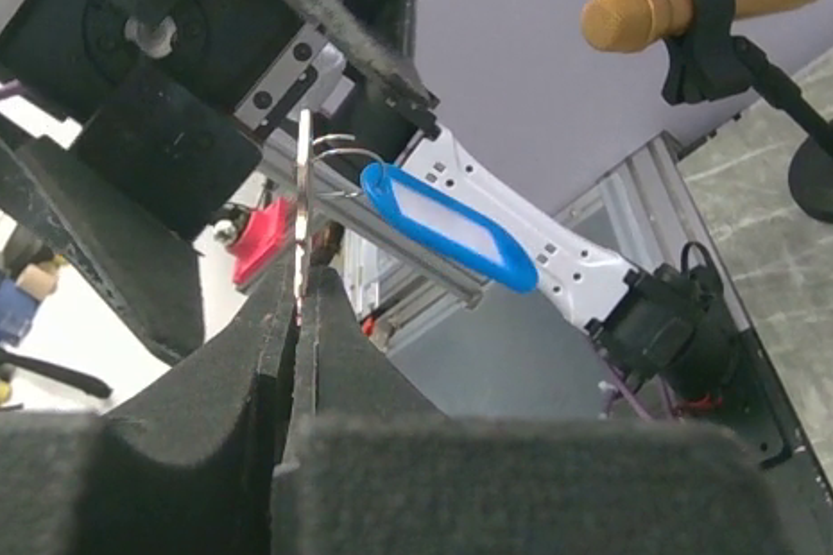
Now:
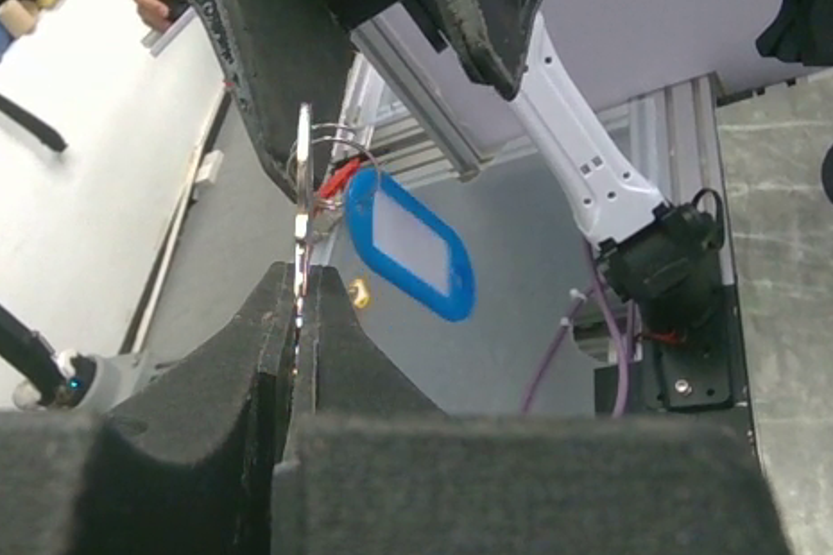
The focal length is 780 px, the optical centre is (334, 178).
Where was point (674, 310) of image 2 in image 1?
[696, 373]
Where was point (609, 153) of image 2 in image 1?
[561, 237]
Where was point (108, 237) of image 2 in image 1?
hidden
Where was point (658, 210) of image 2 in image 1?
[628, 278]
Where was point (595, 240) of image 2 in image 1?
[581, 326]
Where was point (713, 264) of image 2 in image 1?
[721, 313]
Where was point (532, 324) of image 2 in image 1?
hidden
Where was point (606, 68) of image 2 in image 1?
[563, 160]
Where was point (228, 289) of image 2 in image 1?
hidden
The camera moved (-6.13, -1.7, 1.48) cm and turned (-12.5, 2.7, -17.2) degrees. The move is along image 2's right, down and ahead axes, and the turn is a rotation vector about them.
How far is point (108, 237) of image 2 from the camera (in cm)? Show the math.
Match in image 1: hidden, so can't triangulate
Depth by eye ≈ 284.0 cm
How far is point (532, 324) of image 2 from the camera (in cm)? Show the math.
Match in image 1: hidden, so can't triangulate
Depth by eye ≈ 78.5 cm
